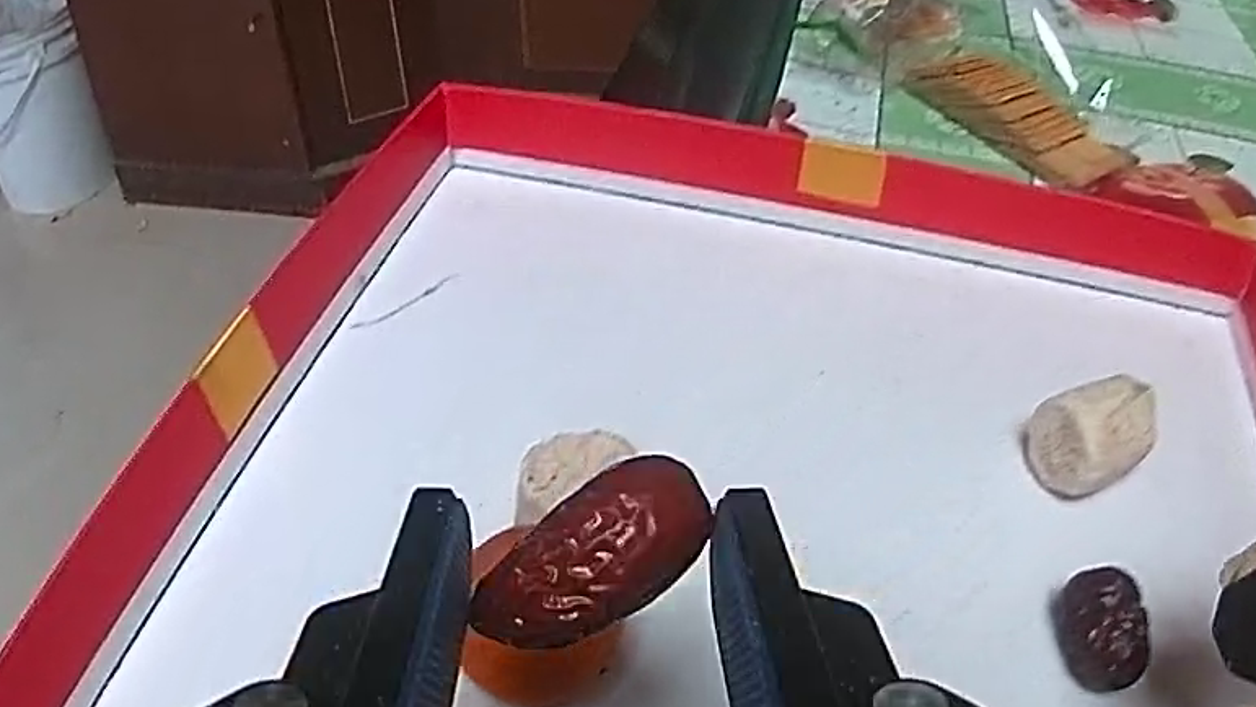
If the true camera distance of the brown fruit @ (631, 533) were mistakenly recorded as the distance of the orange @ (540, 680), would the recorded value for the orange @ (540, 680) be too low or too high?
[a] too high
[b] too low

[b]

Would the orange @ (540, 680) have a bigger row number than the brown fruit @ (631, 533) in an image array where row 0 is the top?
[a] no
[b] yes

[b]

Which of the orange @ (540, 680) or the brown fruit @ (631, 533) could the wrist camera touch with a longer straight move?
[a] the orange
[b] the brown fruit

[a]

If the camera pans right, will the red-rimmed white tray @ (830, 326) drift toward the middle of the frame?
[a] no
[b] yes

[b]

